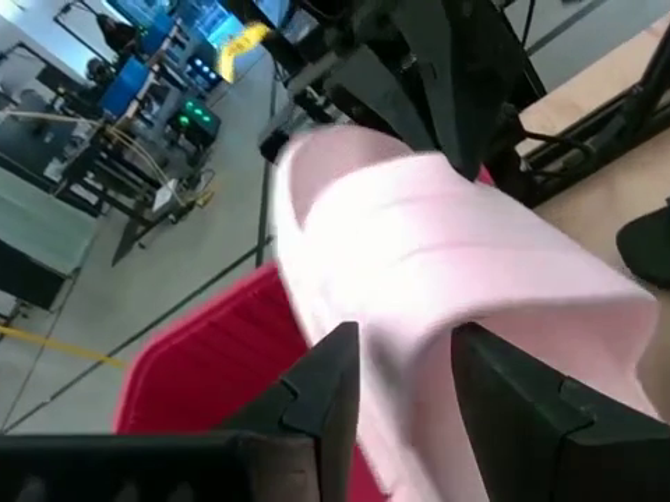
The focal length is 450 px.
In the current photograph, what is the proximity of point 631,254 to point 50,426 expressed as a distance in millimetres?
4226

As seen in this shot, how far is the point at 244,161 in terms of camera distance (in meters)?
3.876

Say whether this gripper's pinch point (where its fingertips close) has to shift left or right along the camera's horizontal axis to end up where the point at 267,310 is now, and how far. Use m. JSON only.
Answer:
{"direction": "left", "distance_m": 0.088}

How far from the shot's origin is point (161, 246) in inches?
161.64

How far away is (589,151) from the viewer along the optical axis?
468mm

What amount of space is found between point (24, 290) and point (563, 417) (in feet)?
19.955

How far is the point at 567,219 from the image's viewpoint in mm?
485

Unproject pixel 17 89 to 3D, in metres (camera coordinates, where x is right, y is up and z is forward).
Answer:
(-3.157, 1.604, 4.650)

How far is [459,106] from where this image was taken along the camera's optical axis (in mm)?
162

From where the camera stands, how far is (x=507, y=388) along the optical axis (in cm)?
7.2

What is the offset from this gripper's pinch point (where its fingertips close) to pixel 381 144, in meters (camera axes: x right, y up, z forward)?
(0.006, 0.070, 0.102)

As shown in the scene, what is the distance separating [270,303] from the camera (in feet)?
1.582

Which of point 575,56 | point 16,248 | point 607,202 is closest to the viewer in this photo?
point 607,202

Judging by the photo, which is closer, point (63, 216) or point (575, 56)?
point (575, 56)

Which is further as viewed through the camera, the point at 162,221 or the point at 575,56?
the point at 162,221

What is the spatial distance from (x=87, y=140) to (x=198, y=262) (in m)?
2.111

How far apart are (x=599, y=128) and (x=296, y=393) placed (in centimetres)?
53.4

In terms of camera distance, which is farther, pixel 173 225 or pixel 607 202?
pixel 173 225

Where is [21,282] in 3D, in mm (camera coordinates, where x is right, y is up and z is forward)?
(-3398, -343, 5052)

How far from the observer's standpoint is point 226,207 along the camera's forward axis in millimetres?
3597

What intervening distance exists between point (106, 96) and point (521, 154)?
4.797 m

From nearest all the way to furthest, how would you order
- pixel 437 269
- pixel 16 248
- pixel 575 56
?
pixel 437 269, pixel 575 56, pixel 16 248

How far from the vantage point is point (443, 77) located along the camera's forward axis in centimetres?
16.4

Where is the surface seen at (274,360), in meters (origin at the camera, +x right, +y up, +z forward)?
(-0.072, -0.131, 0.542)

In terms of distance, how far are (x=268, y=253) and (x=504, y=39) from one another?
8.796ft

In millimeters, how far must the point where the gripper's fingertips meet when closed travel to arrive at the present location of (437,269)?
19

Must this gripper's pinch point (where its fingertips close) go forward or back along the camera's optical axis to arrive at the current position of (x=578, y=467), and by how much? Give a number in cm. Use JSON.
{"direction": "back", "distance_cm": 5.5}
